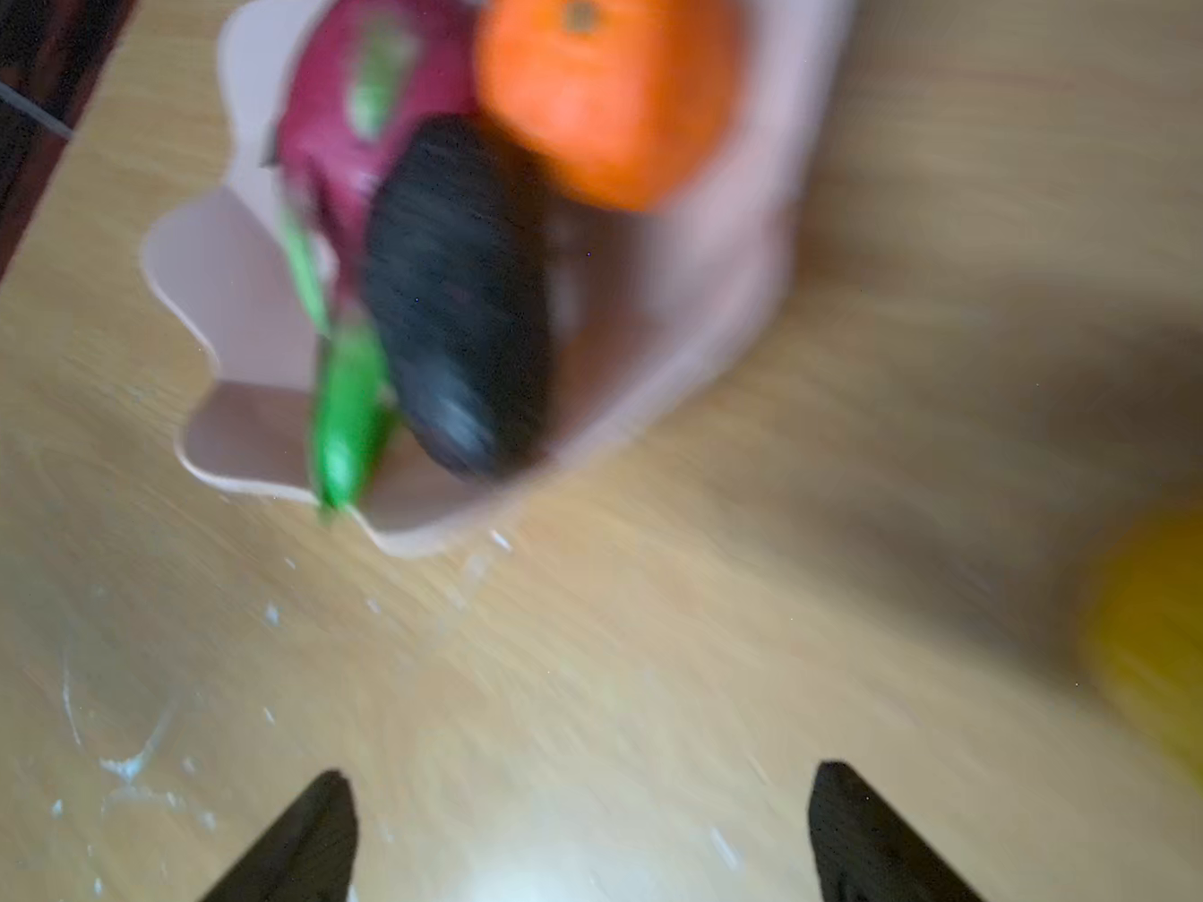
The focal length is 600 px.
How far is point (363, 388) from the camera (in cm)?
16.3
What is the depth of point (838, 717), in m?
0.168
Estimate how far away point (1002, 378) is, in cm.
17.0
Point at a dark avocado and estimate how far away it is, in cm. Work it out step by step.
Pixel: (455, 266)
Endpoints: (440, 116), (470, 475)
Size in pixels = sqrt((470 - 440)^2 + (475 - 116)^2) = 360 px
Physical size ≈ 8.5 cm
Depth = focal length * physical size / size in pixels = 600 * 8.5 / 360 = 14.2 cm
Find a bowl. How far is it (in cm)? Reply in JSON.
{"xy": [670, 285], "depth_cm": 18.8}
